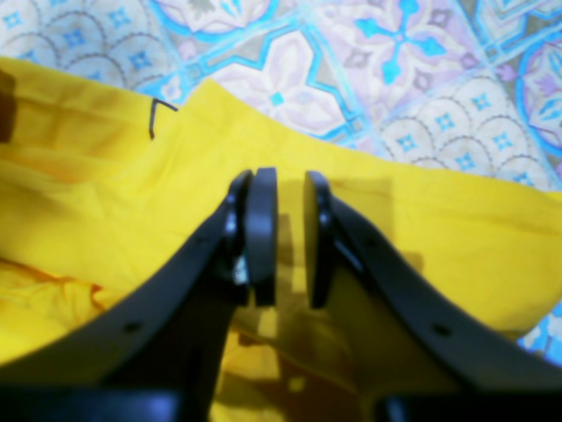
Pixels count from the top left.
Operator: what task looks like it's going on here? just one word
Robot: folding
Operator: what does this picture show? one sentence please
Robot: a dark gripper is held over a piece of yellow fabric lying on a surface with a blue and white tile pattern.
Operator: Is it more than 270 millimetres from the camera to pixel (100, 95)?
Robot: No
Operator: depth from camera for pixel (204, 77)
Answer in millimetres.
Robot: 192 millimetres
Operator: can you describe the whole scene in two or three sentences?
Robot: a yellow cloth item, partly smooth and partly bunched up, is spread over a surface with a patchwork of blue, white and pale purple tile designs. two blurry dark gripper fingers reach in from the bottom of the view. there's also a small dark strip at the fabric's edge on the upper left.
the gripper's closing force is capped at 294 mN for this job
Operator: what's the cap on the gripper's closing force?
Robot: it's capped at 294 mN.
